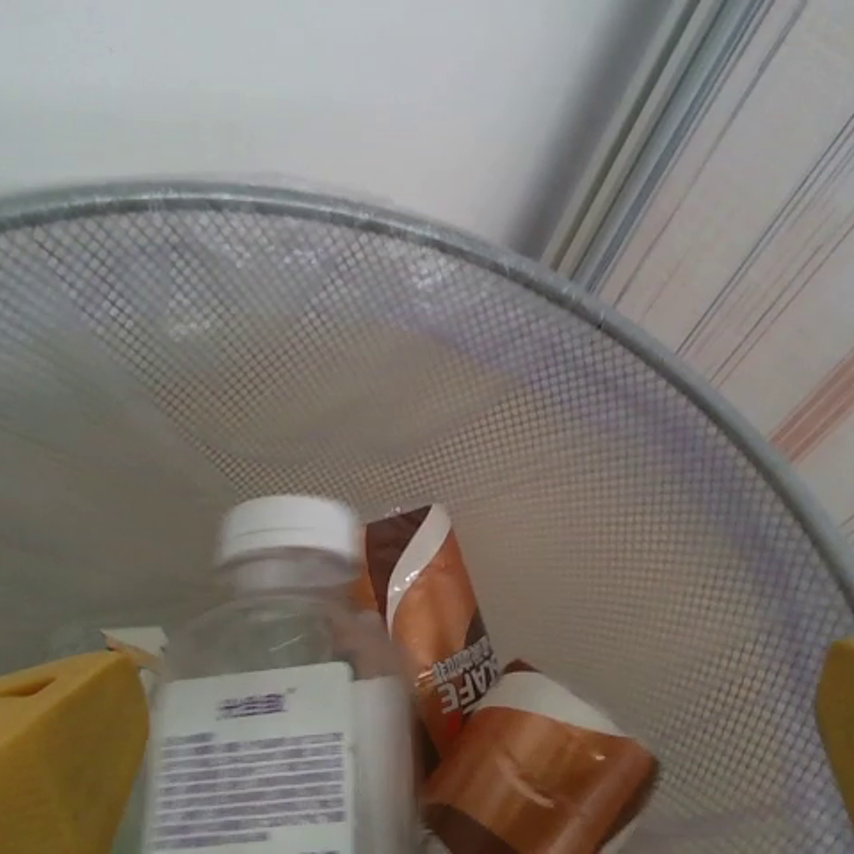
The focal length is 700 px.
Vertically, in the gripper's view, how far is the brown-labelled bottle at (500, 748) from the jaws' center line? Report lengths in m. A rough figure will do.
=> I'd say 0.10 m down.
Determine the left-right offset of the bin at (618, 445) from the fingertips. Report lengths in m. A rough figure will do.
=> Just about 0.05 m to the right.
How much more forward travel do the fingers need to be level with the bin at (618, 445)? Report lengths in m. A rough figure will do.
=> 0.14 m from the fingertips.
Tell me the along-axis distance from the gripper's tips to the brown-labelled bottle at (500, 748). Report lengths in m. A rough figure will do.
=> It's 0.07 m.
